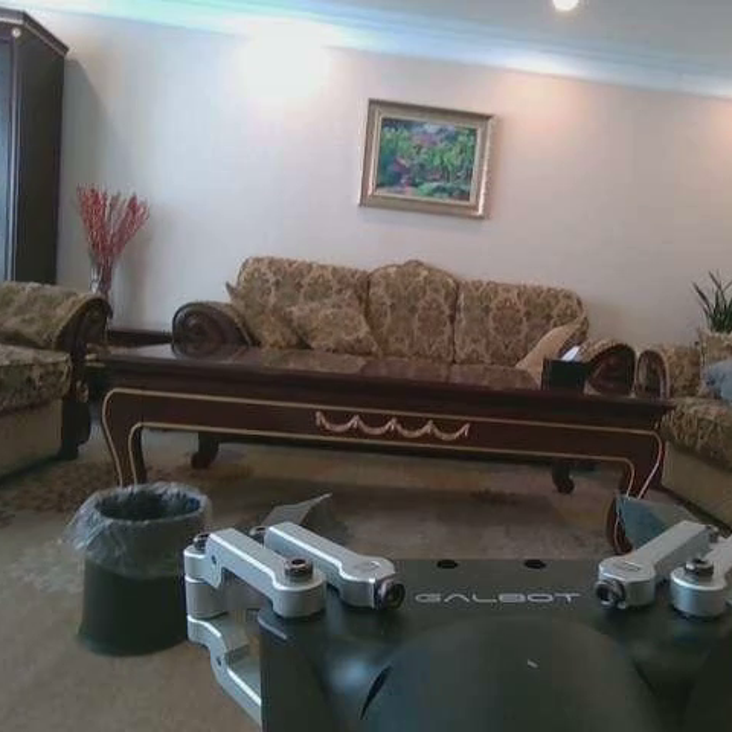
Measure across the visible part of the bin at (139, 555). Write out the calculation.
True size ~ 34.0 cm
Edges: (139, 484), (139, 653)
Apparent size = 653 - 484 = 169 px
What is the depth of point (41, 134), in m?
3.331
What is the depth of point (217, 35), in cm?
355.7
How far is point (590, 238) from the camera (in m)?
3.848
